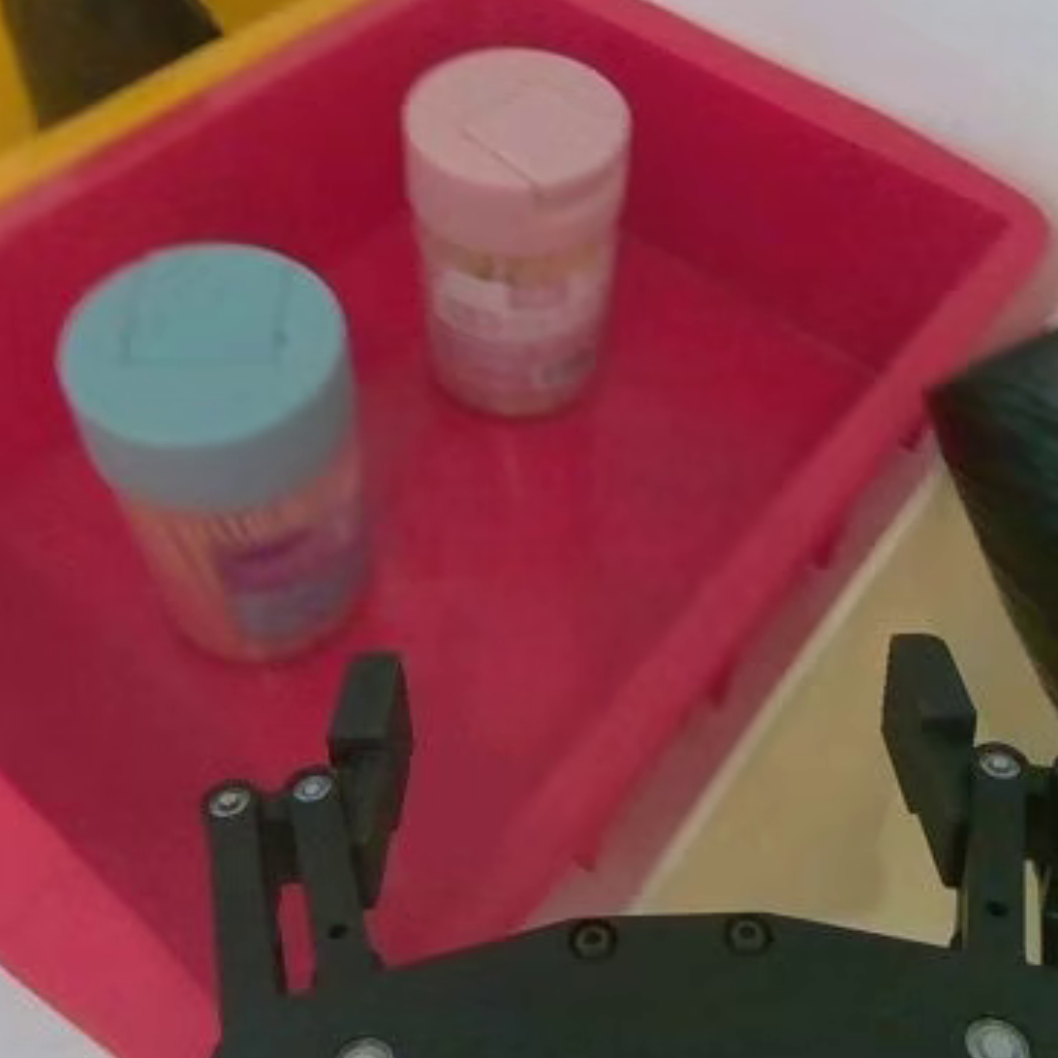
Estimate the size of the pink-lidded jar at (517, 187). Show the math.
True size ~ 8.8 cm
Opposite edges: (517, 50), (517, 414)
Size in pixels = 414 - 50 = 364 px
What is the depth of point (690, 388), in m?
0.31
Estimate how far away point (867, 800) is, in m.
0.24
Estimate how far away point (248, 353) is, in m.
0.20
